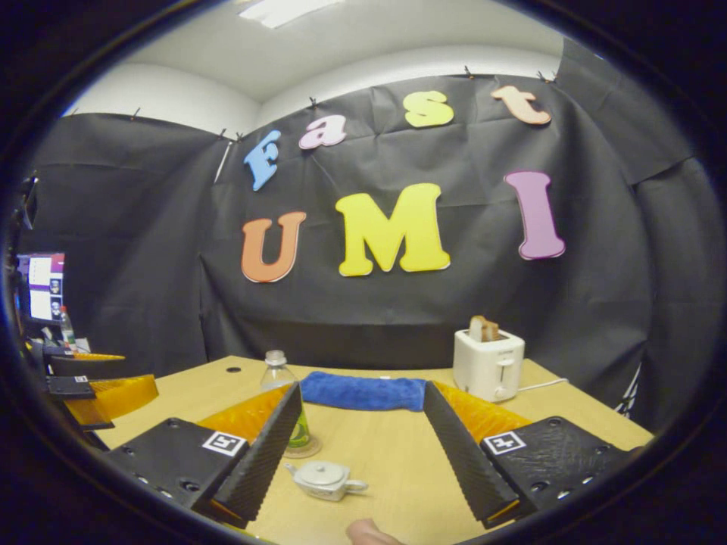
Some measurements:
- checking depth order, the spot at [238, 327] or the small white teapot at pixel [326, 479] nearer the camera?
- The small white teapot at pixel [326, 479]
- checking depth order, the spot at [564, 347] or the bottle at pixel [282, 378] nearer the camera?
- The bottle at pixel [282, 378]
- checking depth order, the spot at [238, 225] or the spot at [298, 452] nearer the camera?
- The spot at [298, 452]
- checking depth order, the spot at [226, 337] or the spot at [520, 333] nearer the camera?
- The spot at [520, 333]
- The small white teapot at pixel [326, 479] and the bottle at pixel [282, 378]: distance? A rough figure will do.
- Approx. 176 mm
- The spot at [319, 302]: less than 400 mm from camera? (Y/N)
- N
